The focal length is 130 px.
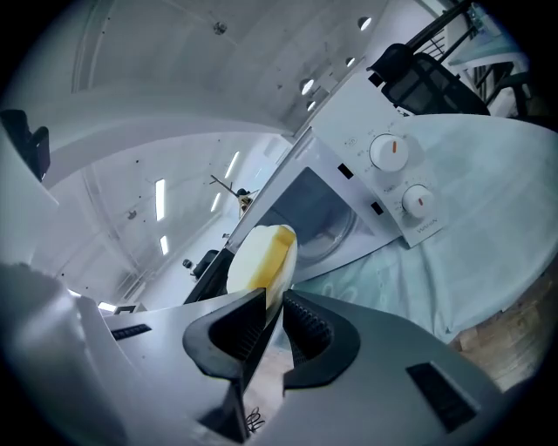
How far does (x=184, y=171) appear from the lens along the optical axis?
3.042m

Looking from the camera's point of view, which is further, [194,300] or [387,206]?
[194,300]

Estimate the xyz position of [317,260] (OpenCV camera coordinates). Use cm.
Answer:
(9.6, 9.2, 29.6)

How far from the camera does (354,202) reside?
175mm

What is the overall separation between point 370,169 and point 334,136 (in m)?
0.055

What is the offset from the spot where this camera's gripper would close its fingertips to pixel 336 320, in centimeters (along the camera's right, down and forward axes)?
(3.7, -0.3, -5.3)

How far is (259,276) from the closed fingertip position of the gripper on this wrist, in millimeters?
12

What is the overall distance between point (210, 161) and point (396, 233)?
185.76 inches

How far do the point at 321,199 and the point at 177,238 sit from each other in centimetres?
545.5

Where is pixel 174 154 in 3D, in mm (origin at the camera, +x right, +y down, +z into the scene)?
(-2415, -1596, 2432)

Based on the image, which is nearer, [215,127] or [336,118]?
[336,118]

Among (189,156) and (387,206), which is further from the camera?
(189,156)

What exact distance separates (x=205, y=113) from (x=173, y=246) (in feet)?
15.636

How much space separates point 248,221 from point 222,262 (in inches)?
5.92

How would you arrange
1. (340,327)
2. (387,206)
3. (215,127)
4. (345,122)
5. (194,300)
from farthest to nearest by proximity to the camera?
(215,127), (194,300), (387,206), (345,122), (340,327)

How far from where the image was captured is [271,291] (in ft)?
0.358

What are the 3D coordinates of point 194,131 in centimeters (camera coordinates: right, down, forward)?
(-92.9, -102.0, 116.6)

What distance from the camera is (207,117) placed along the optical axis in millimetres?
1193

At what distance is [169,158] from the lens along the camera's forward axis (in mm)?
2375

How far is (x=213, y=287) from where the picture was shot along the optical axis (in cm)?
28.7

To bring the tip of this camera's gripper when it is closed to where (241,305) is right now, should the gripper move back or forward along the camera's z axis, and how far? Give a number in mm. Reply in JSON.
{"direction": "back", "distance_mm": 34}

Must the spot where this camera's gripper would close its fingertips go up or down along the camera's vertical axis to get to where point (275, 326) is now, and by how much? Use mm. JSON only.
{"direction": "down", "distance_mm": 233}

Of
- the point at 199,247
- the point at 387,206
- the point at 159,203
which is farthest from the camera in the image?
the point at 199,247

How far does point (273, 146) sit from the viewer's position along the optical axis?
4.432 meters

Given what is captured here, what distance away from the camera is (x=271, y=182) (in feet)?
0.629

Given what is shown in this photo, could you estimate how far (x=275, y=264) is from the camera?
0.115 meters

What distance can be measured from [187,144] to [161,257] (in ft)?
12.646
